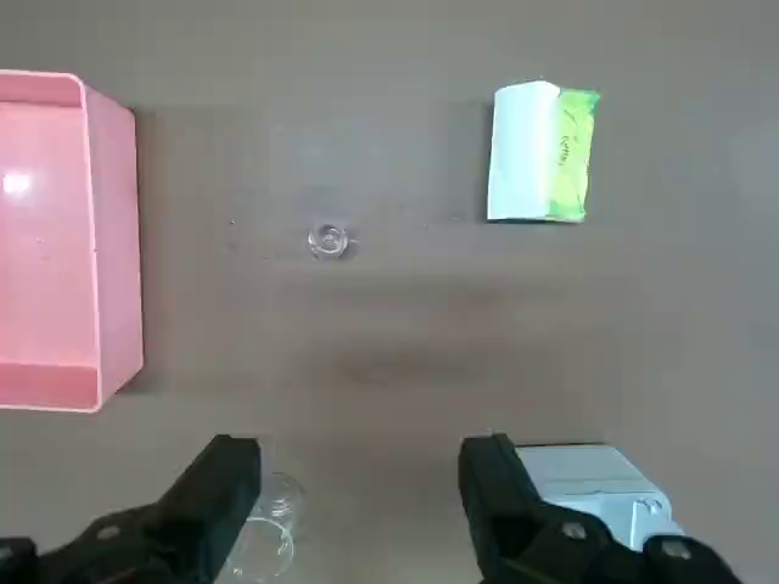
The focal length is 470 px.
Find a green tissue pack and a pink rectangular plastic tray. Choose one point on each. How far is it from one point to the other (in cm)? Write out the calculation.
Green tissue pack: at (544, 153), depth ≈ 45.6 cm
Pink rectangular plastic tray: at (116, 243), depth ≈ 48.2 cm
Gap in the image plane ≈ 44.1 cm
Depth gap = 48.2 - 45.6 = 2.6 cm
Straight-line distance = √(gap in the image plane² + depth gap²) = √(44.1² + 2.6²) = 44.2 cm
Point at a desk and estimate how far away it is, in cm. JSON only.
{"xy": [402, 353], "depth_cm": 56.7}
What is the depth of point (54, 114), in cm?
51.4
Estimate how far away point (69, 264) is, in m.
0.54
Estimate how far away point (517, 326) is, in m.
0.56
